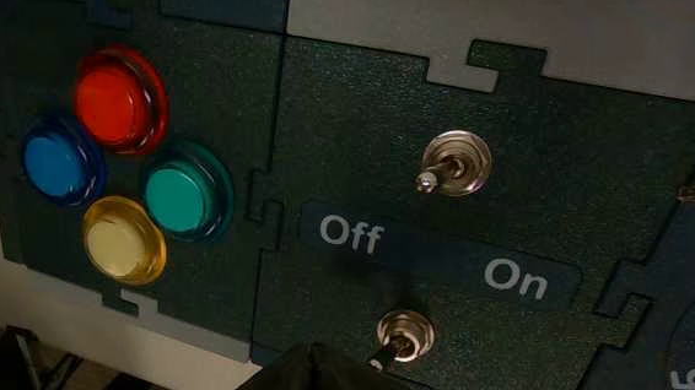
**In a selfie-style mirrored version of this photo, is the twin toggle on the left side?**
yes

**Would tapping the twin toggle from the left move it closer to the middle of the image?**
no

